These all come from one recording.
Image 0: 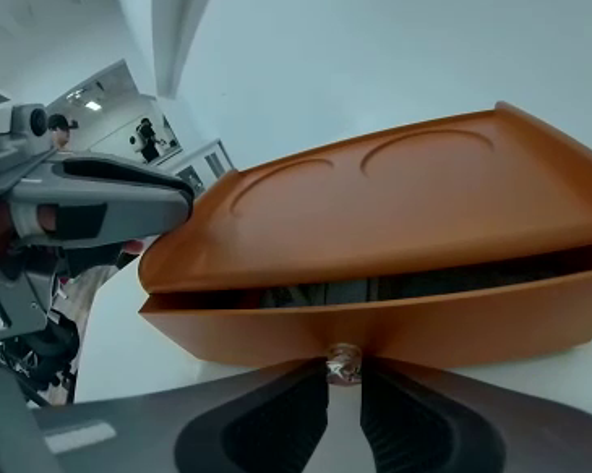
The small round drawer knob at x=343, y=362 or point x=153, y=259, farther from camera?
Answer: point x=153, y=259
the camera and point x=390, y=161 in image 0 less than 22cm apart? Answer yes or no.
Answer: yes
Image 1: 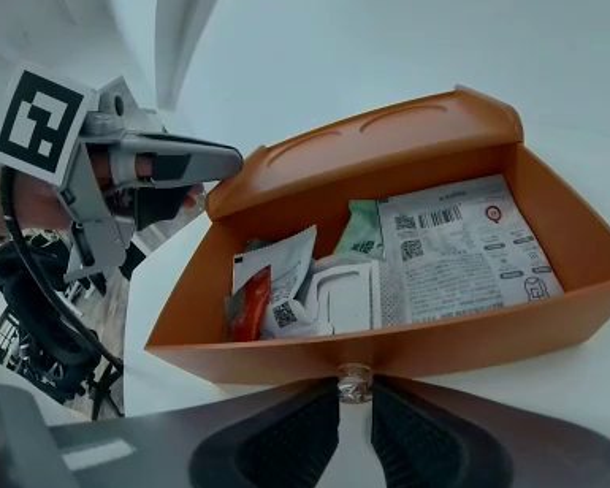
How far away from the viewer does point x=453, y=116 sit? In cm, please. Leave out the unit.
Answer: 16.1
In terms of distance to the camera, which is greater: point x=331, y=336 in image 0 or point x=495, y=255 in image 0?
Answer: point x=331, y=336 in image 0
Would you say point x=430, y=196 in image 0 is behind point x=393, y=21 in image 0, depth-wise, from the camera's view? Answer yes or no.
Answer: no
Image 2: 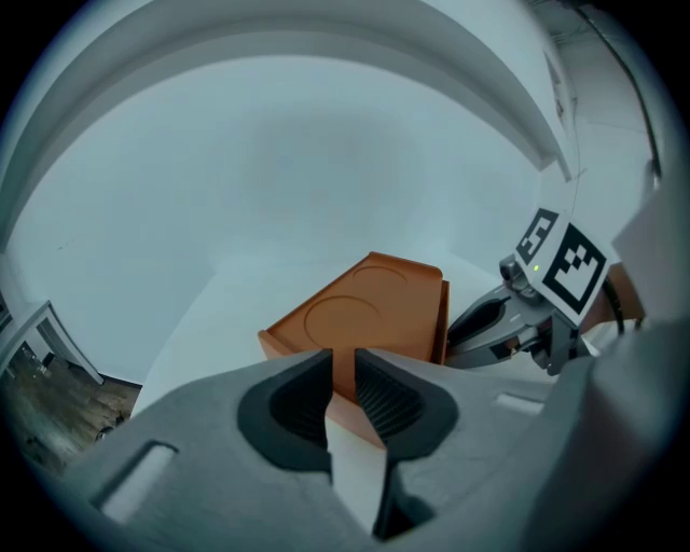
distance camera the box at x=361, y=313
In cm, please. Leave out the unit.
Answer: 17.8
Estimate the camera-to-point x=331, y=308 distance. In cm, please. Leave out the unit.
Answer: 18.3
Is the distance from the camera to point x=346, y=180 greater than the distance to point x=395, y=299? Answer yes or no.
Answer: yes
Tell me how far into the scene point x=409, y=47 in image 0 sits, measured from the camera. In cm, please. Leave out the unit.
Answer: 30.8
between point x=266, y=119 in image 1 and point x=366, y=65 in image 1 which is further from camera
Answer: point x=266, y=119 in image 1
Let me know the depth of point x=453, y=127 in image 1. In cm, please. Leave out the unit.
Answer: 14.8
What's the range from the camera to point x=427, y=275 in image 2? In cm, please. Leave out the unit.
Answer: 25.4
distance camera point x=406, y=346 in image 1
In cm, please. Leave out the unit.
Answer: 9.5
